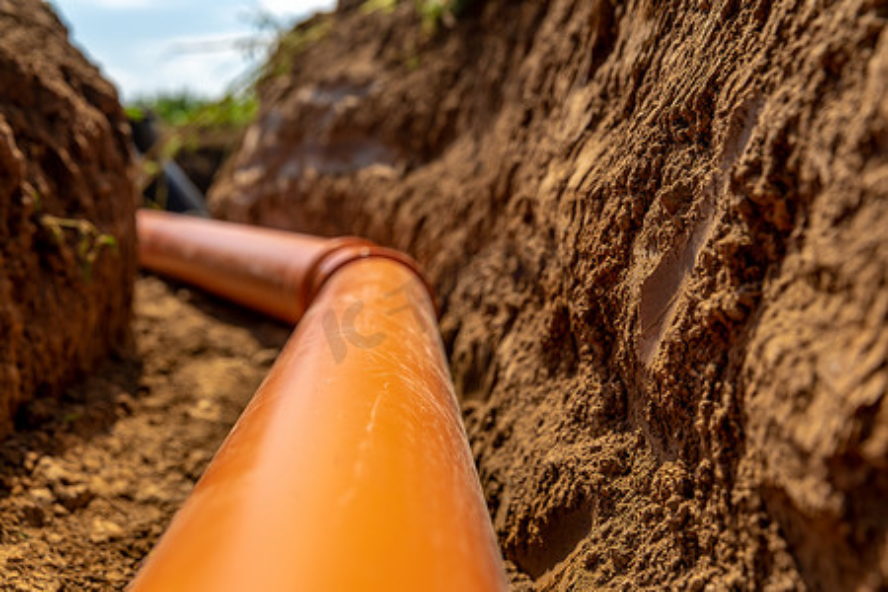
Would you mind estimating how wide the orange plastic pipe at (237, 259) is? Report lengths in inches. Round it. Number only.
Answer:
5
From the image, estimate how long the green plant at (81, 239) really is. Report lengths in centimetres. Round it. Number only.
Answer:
12
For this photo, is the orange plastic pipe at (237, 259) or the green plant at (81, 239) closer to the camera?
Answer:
green plant
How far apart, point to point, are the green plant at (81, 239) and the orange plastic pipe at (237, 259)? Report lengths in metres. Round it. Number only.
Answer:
0.37
